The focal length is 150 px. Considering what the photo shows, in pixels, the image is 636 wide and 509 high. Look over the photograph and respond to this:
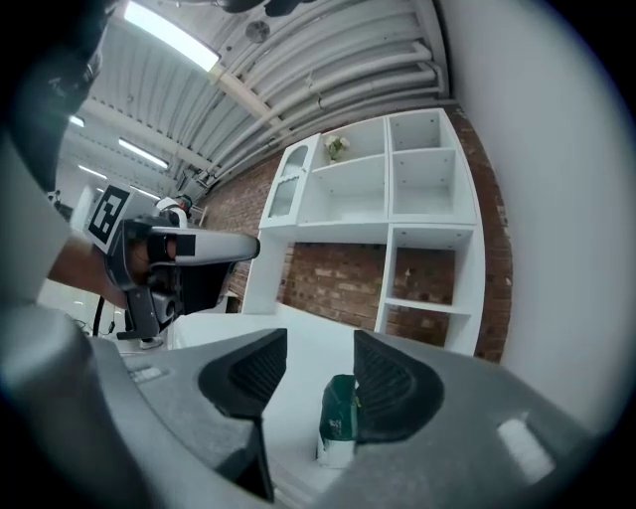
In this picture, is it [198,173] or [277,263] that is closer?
[277,263]

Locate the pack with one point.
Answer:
[341, 418]

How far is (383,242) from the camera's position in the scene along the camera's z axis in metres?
0.68

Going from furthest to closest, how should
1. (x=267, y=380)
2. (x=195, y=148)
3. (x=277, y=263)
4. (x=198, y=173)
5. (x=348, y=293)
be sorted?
(x=198, y=173) > (x=195, y=148) > (x=277, y=263) > (x=348, y=293) > (x=267, y=380)

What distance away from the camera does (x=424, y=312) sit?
0.58 metres

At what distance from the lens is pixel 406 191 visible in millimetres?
694

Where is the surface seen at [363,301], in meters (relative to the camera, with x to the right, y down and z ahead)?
(0.241, 0.263, 0.760)

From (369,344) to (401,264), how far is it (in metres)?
0.73

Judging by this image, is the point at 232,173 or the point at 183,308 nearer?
the point at 183,308

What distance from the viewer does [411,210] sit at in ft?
2.18

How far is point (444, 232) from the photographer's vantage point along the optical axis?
39.4cm

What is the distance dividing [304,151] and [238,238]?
0.94m

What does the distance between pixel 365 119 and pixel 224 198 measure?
2.62m

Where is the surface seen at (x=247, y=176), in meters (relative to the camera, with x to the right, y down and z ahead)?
(-1.110, -1.208, 2.087)

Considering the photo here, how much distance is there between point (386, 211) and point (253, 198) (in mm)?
1708

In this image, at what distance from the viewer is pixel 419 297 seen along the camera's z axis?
61.5cm

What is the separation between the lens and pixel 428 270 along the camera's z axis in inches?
24.39

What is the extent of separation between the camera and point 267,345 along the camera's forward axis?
8.4 centimetres
